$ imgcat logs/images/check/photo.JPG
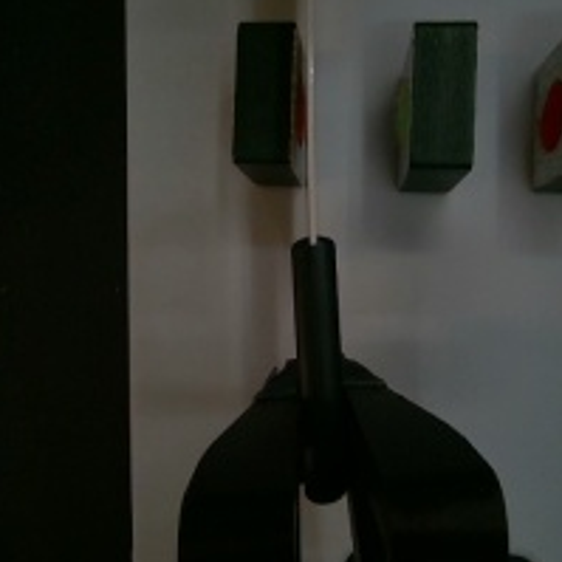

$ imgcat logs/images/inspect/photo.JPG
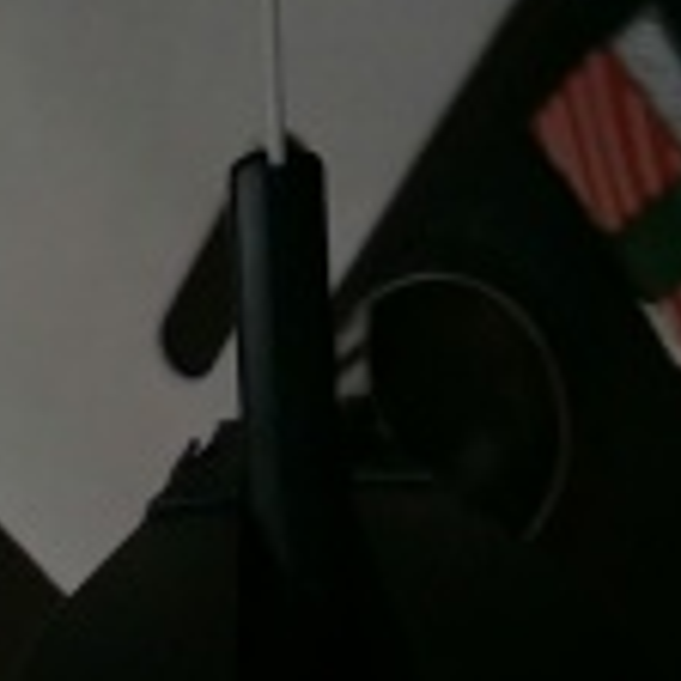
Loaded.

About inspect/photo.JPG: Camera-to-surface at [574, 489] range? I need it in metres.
0.325
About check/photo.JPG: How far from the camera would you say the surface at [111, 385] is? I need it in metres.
0.210
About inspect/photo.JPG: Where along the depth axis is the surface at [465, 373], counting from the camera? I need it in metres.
0.319
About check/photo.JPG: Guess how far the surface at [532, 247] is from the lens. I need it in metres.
0.188
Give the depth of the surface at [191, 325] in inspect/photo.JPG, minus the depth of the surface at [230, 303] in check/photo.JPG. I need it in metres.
0.136
